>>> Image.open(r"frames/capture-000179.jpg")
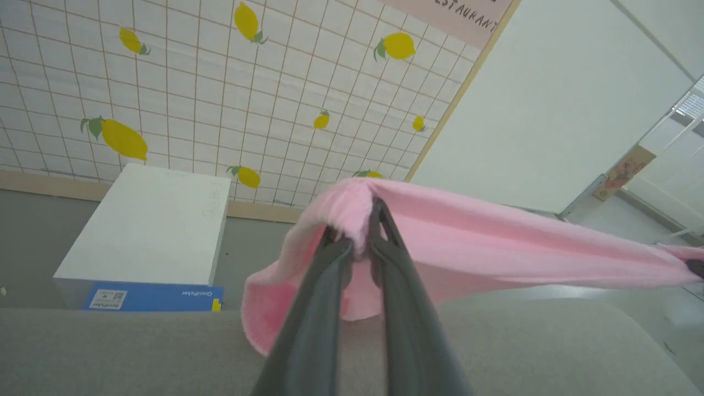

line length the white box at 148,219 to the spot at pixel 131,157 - 0.172 m.
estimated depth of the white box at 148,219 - 0.510 m.
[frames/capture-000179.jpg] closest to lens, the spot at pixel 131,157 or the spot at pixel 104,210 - The spot at pixel 104,210.
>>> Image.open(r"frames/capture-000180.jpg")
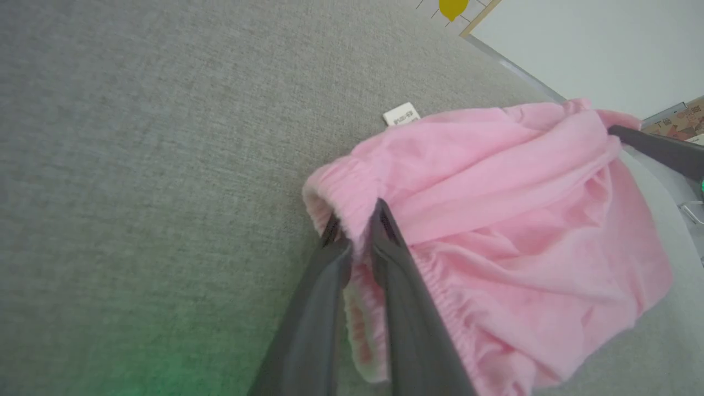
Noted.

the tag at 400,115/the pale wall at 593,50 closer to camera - The tag.
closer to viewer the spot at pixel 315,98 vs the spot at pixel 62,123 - The spot at pixel 62,123.
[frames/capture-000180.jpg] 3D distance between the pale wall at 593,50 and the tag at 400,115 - 1.215 m.
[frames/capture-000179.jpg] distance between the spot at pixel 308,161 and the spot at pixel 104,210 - 0.415 m.
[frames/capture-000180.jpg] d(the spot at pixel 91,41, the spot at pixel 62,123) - 0.034 m.
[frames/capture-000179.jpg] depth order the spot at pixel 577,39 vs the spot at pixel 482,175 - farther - The spot at pixel 482,175.
